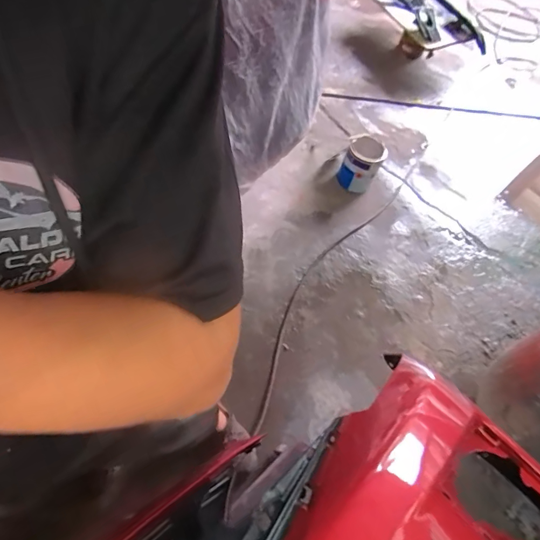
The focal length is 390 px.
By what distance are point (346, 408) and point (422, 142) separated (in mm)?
1315

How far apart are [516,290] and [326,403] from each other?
0.902 m

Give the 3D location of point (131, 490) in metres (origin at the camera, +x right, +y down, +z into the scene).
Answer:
(-0.388, 0.619, 1.097)

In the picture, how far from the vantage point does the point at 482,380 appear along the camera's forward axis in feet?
4.465

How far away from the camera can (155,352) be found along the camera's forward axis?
19.5cm

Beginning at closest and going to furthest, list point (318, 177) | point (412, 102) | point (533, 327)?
point (533, 327)
point (318, 177)
point (412, 102)

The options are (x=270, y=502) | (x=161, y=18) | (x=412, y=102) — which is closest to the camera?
(x=161, y=18)

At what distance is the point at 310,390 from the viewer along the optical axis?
131.4 centimetres

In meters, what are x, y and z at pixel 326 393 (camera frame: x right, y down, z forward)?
(0.189, 0.414, 1.313)

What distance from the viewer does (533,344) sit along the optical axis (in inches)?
41.02

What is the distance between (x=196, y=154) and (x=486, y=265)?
5.551ft

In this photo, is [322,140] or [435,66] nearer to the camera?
[322,140]

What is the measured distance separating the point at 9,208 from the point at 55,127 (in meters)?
0.043

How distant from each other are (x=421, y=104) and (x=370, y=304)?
3.883 ft

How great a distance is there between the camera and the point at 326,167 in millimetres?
1754

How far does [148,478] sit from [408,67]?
2.286 meters

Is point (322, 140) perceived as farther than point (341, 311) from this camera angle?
Yes

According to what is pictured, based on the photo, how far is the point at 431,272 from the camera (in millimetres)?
1566

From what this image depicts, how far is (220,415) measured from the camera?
3.951 feet

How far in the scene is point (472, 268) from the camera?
5.277 ft

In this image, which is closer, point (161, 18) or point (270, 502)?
point (161, 18)

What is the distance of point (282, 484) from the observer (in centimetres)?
45.9

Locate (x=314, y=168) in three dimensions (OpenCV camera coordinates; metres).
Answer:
(0.203, -0.460, 1.781)
